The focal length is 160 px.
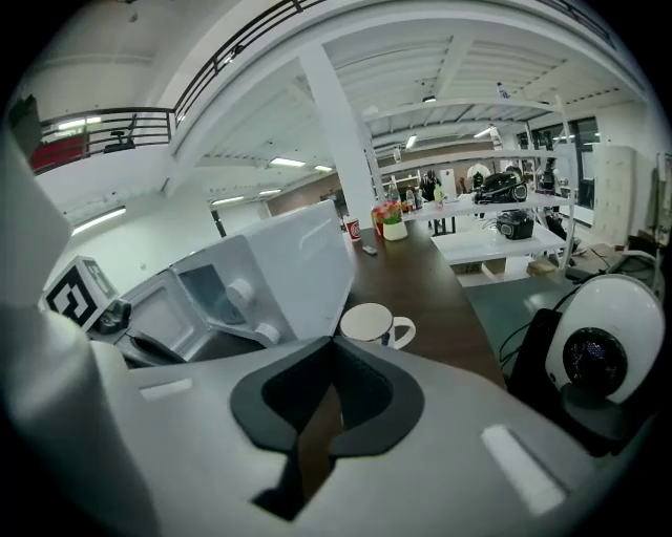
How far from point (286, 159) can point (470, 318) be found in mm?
3574

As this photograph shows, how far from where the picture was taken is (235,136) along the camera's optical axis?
178.9 centimetres

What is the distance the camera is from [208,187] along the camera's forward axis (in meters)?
3.15

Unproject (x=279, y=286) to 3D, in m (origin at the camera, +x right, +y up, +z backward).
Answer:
(-0.066, -0.026, -0.180)

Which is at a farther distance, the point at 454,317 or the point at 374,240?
the point at 374,240

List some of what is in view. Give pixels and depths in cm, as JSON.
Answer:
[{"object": "table", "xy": [432, 273], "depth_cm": 39.1}]

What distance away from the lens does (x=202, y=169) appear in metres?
2.07

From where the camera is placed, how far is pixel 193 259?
26.0 centimetres

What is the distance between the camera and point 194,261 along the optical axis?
263 millimetres

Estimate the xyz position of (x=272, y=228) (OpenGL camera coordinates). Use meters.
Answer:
(-0.074, 0.043, -0.175)

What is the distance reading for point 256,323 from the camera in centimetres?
20.7

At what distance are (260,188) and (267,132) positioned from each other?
272.9cm

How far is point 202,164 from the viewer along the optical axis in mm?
1853

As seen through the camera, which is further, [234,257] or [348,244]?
[348,244]

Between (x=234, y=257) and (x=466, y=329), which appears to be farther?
(x=466, y=329)

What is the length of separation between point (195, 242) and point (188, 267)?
3.62 metres

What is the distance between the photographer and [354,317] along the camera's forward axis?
21.5 cm

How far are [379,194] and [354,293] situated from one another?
93.8 centimetres
